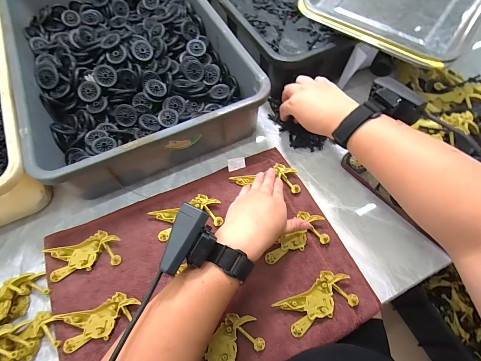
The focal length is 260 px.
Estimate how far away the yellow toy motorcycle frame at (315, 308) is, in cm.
34.3
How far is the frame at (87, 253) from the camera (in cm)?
37.5
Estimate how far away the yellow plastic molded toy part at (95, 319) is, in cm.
33.9
